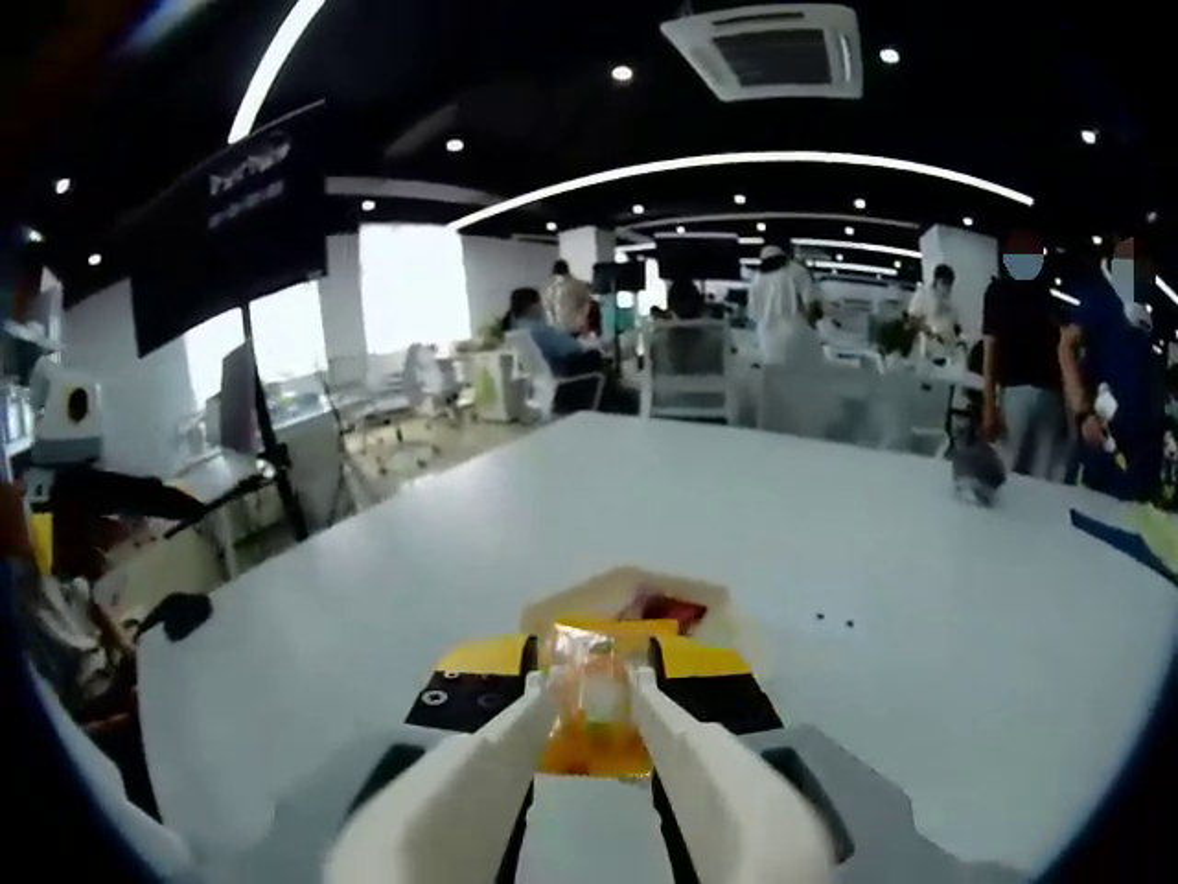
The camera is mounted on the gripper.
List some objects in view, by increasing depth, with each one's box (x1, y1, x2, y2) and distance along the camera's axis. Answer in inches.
red snack packet: [618, 586, 707, 635]; 13.1 in
beige tray: [521, 565, 768, 672]; 14.5 in
white office chair: [641, 320, 736, 422]; 74.5 in
green potted plant: [876, 317, 917, 363]; 83.3 in
white office chair: [504, 330, 606, 422]; 92.1 in
black display screen: [657, 236, 742, 282]; 96.0 in
white office chair: [366, 343, 440, 475]; 117.9 in
black display screen: [593, 262, 644, 295]; 143.2 in
white office chair: [414, 346, 460, 425]; 150.1 in
green potted plant: [455, 319, 504, 354]; 158.9 in

